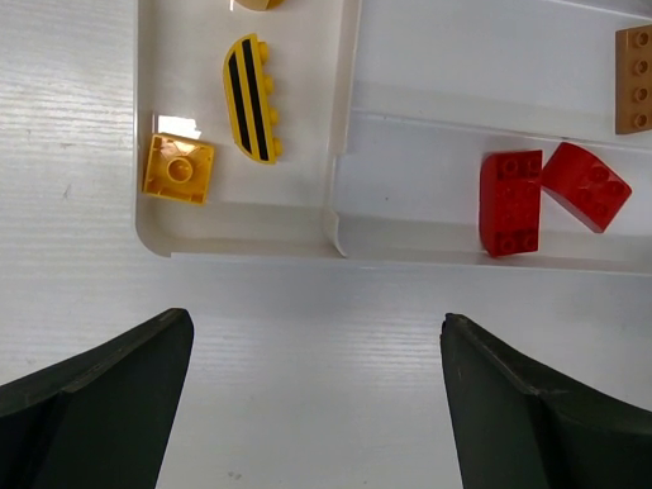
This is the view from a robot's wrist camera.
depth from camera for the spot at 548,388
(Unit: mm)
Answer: 86 millimeters
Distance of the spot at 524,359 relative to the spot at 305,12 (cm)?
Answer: 23.6 centimeters
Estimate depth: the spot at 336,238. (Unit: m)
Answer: 0.293 meters
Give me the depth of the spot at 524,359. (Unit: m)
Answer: 0.103 meters
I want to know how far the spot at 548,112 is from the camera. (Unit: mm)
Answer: 317 millimeters
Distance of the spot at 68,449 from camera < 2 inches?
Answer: no
